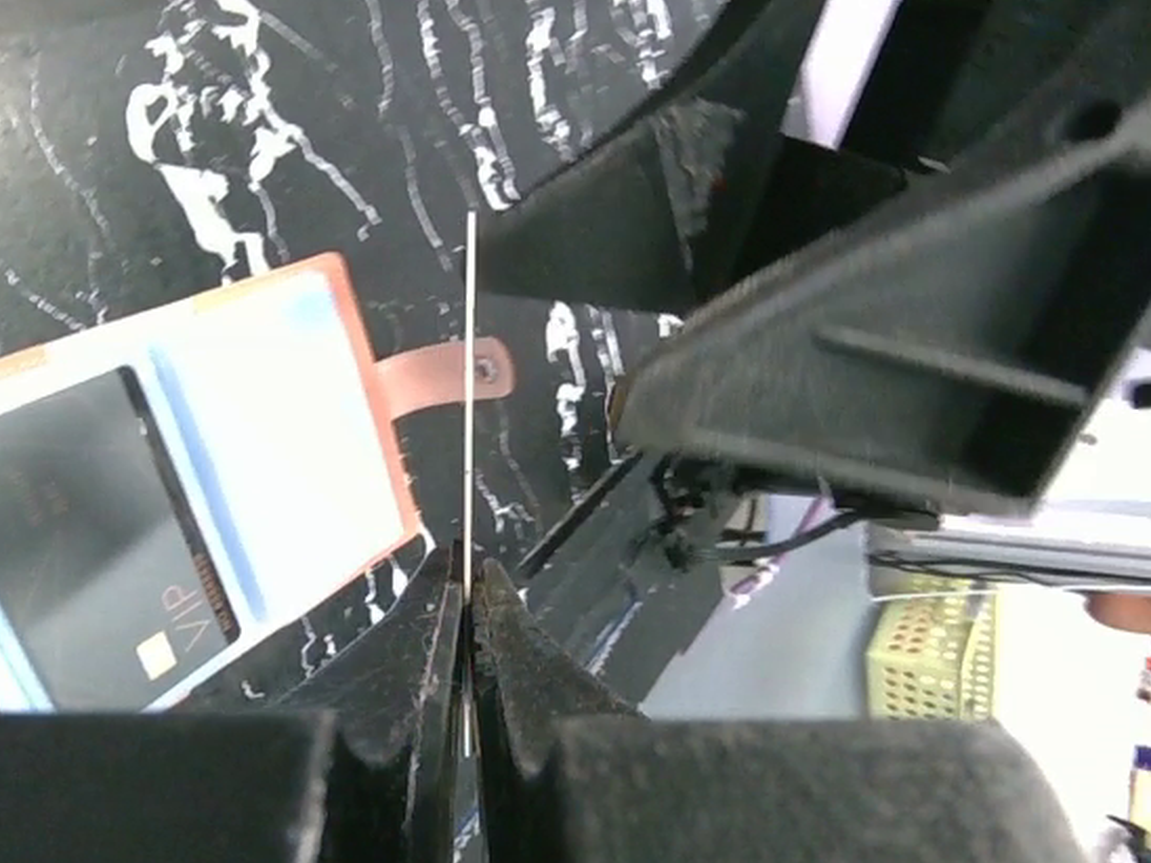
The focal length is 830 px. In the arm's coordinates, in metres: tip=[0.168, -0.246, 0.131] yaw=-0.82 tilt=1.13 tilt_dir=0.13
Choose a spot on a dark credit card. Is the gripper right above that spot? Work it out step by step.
Dark credit card: at (64, 496)
Spot straight below the gripper: (152, 524)
Error right in the picture ~ -0.022 m
Error up in the picture ~ 0.008 m
Picture right, in the arm's axes = (cos(yaw), sin(yaw)) = (cos(-0.82), sin(-0.82)) = (0.682, -0.731)
Picture up, in the arm's axes = (-sin(yaw), cos(yaw)) = (0.731, 0.682)
Move = error right * picture right + error up * picture up = -0.022 * (0.682, -0.731) + 0.008 * (0.731, 0.682) = (-0.009, 0.022) m
Goal = tip + move = (0.168, -0.246) + (-0.009, 0.022) = (0.159, -0.224) m
Distance to move = sqrt((-0.009)**2 + 0.022**2) = 0.024 m
Lined up (within 0.02 m)? 0.024 >= 0.02, so no
